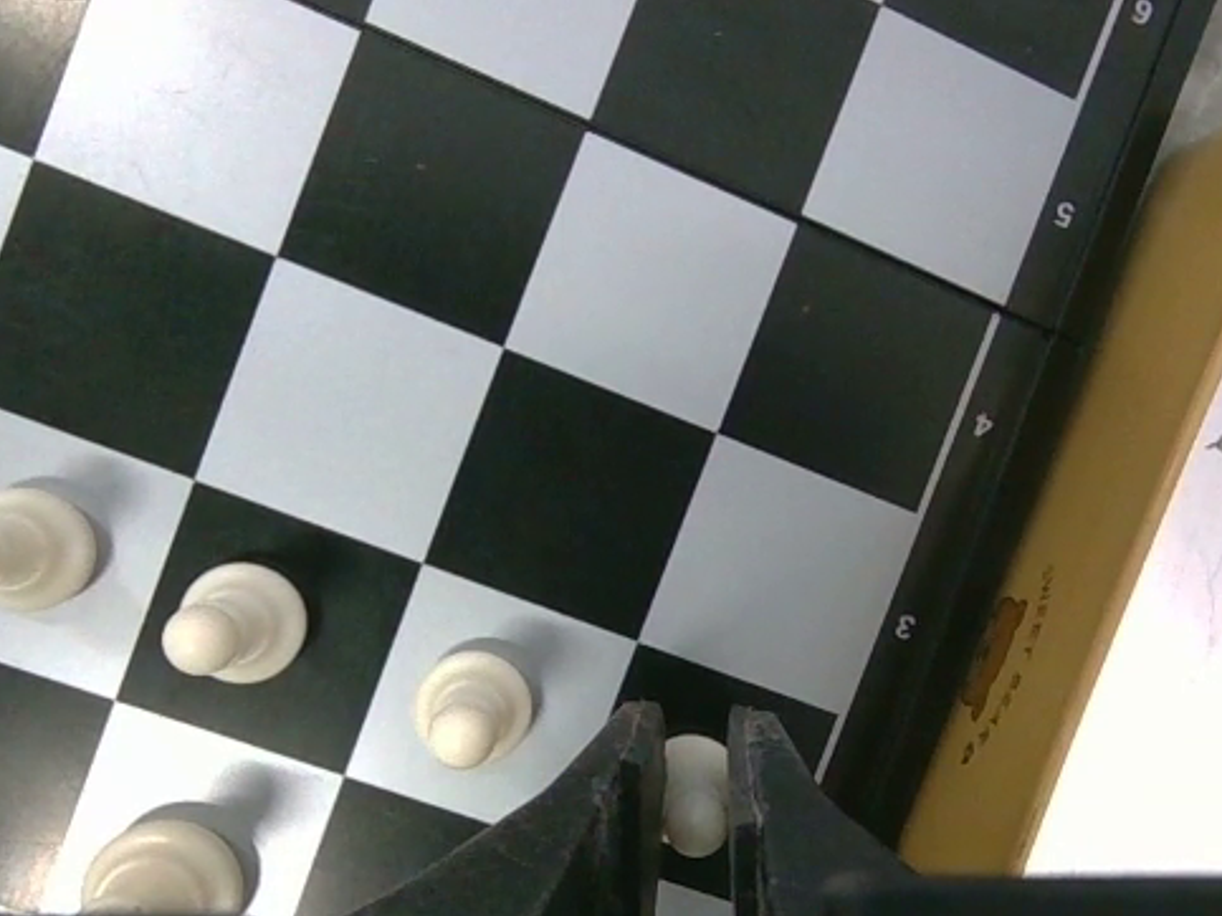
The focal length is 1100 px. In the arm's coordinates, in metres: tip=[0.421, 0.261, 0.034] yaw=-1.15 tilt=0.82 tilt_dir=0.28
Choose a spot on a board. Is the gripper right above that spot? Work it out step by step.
Board: at (499, 309)
Going straight down, the gripper lands at: (689, 722)
Gap right in the picture ~ -0.026 m
Gap up in the picture ~ 0.058 m
Picture right, in the arm's axes = (cos(yaw), sin(yaw)) = (cos(-1.15), sin(-1.15)) = (0.408, -0.913)
Picture up, in the arm's axes = (-sin(yaw), cos(yaw)) = (0.913, 0.408)
Move = gap right * picture right + gap up * picture up = -0.026 * (0.408, -0.913) + 0.058 * (0.913, 0.408) = (0.042, 0.047) m
Target = tip + move = (0.421, 0.261) + (0.042, 0.047) = (0.463, 0.308) m
Length of the move = sqrt(0.042**2 + 0.047**2) = 0.063 m
Lined up (within 0.02 m)? 0.063 >= 0.02, so no
